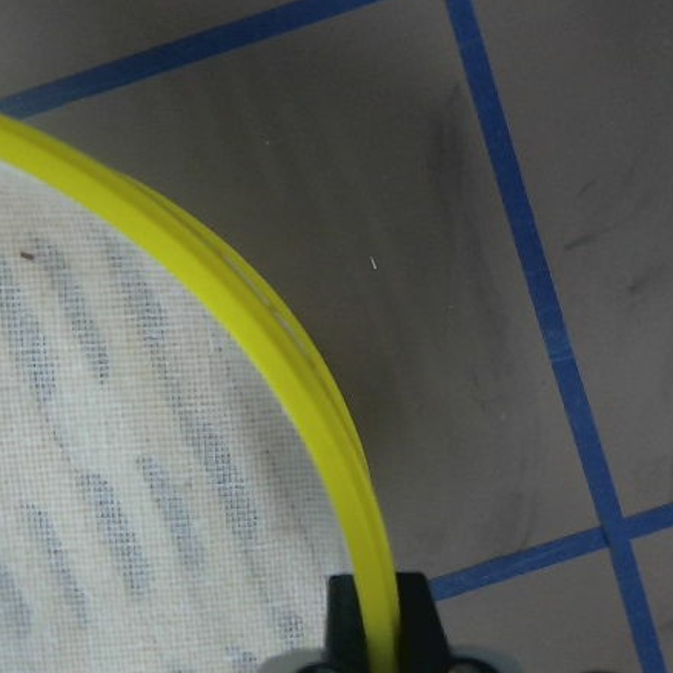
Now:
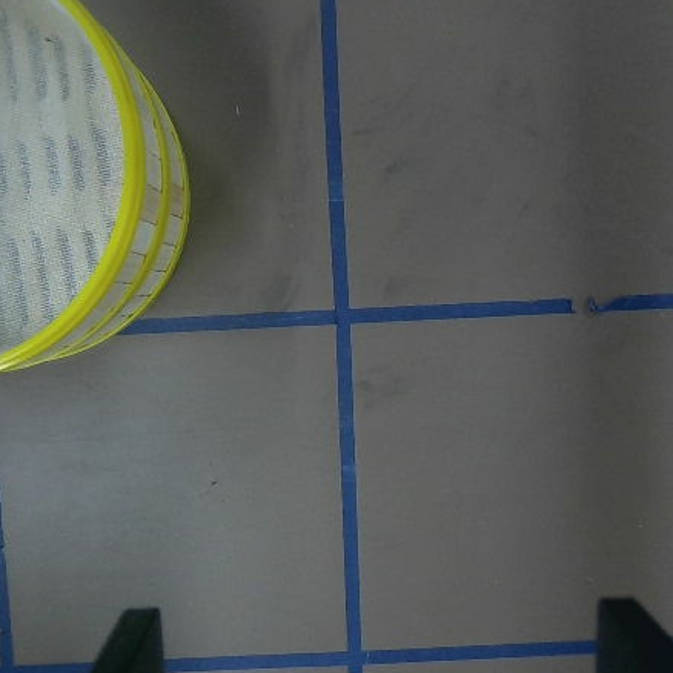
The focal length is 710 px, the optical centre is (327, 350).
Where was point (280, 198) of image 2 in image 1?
[474, 380]
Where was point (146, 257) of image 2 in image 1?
hidden
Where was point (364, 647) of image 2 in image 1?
out of view
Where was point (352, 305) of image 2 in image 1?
[626, 510]
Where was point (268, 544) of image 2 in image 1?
out of view
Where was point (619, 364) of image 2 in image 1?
out of view
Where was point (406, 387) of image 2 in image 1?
out of view
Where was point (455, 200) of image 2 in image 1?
out of view
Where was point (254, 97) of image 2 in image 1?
[394, 234]
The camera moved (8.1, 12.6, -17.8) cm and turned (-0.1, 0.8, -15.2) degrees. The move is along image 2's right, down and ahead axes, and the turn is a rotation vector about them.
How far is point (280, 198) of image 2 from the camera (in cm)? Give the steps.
Match in image 1: (474, 380)
Lens distortion: small
With the camera's turn undone = (474, 380) rotated by (0.1, -0.8, 15.2) degrees = (451, 415)
Shift in y = 415 - 198 = 217 px
Pixels from centre = 415 - 350 = 65 px
Depth = (focal length * move down - pixels from centre * move ahead) / shift = (710 * 12.6 - 65 * (-17.8)) / 217 = (8946 - (-1157)) / 217 = 10103 / 217 = 46.6 cm
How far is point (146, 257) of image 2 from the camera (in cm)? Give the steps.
Match in image 1: hidden, so can't triangulate
Depth by eye ~ 39.4 cm
